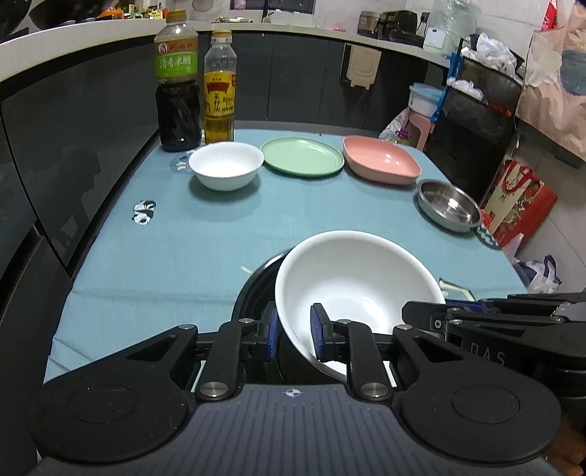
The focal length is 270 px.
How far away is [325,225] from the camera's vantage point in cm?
34.6

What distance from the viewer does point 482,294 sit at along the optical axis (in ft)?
0.940

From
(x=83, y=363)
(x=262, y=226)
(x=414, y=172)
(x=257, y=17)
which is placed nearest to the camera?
(x=83, y=363)

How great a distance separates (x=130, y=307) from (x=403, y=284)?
243 mm

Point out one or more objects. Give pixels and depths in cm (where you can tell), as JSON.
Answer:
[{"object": "small white bowl", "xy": [226, 166], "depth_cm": 39.6}, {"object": "dark counter", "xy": [73, 110]}, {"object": "blue-clothed table", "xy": [220, 234], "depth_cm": 31.3}, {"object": "steel bowl", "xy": [449, 205], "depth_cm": 42.5}, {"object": "green plate", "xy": [302, 156], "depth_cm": 46.9}, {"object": "black bowl", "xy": [256, 289], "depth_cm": 20.0}]

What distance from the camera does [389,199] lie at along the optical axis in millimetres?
412

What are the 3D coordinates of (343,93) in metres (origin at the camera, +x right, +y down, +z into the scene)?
(0.335, -1.007, 1.605)

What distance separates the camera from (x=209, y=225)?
32.3cm

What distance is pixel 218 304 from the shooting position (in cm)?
24.7

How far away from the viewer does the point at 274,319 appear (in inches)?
4.87

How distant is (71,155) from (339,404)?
51.3 cm

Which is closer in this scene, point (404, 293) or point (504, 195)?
point (404, 293)

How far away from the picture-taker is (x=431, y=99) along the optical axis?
1.092 m

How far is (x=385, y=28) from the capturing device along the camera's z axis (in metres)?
1.295

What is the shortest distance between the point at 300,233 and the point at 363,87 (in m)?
1.666

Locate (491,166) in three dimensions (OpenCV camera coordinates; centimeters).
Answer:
(92.1, -36.6, 99.0)

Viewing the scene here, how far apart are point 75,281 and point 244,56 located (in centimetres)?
166.5

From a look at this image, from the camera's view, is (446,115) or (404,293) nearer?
(404,293)
